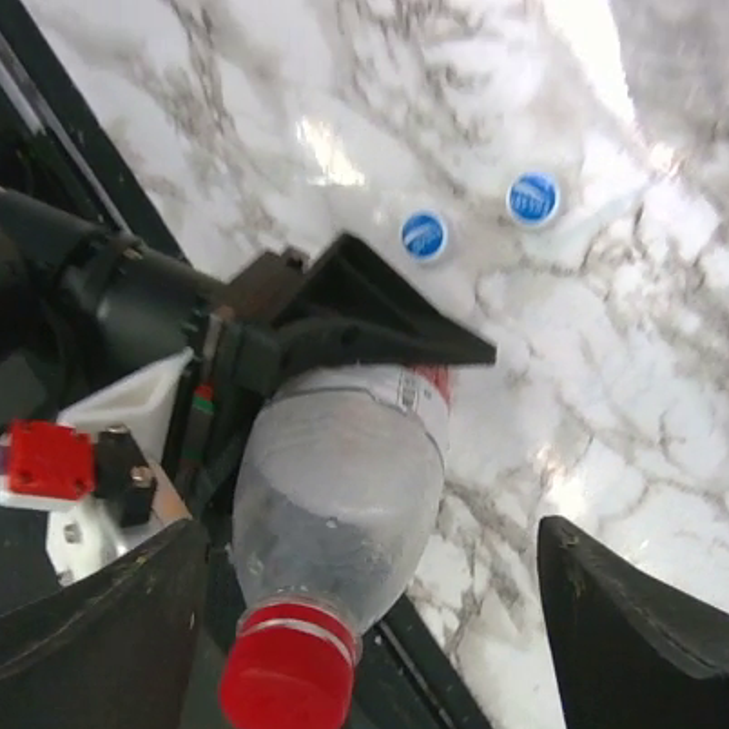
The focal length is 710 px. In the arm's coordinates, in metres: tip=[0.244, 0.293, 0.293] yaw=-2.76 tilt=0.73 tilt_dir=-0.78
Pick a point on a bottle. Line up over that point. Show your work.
Bottle: pixel (341, 479)
Going straight down, the gripper lands at: (553, 371)
Error right in the picture ≈ -0.030 m
Error up in the picture ≈ -0.005 m
Picture right, in the arm's axes = (cos(yaw), sin(yaw)) = (cos(-2.76), sin(-2.76)) = (-0.928, -0.372)
Picture up, in the arm's axes = (-sin(yaw), cos(yaw)) = (0.372, -0.928)
Move = error right * picture right + error up * picture up = -0.030 * (-0.928, -0.372) + (-0.005) * (0.372, -0.928) = (0.026, 0.016) m
Target = tip + move = (0.244, 0.293) + (0.026, 0.016) = (0.270, 0.309) m
Length of the move = sqrt(0.026^2 + 0.016^2) = 0.031 m
Lined up already (within 0.02 m)? 0.031 >= 0.02, so no
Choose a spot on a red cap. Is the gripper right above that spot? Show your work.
Red cap: pixel (289, 677)
Going straight down, the gripper lands at: (553, 371)
Error right in the picture ≈ -0.021 m
Error up in the picture ≈ -0.038 m
Picture right, in the arm's axes = (cos(yaw), sin(yaw)) = (cos(-2.76), sin(-2.76)) = (-0.928, -0.372)
Picture up, in the arm's axes = (-sin(yaw), cos(yaw)) = (0.372, -0.928)
Move = error right * picture right + error up * picture up = -0.021 * (-0.928, -0.372) + (-0.038) * (0.372, -0.928) = (0.005, 0.043) m
Target = tip + move = (0.244, 0.293) + (0.005, 0.043) = (0.249, 0.336) m
Length of the move = sqrt(0.005^2 + 0.043^2) = 0.043 m
Lined up (within 0.02 m)? 0.043 >= 0.02, so no
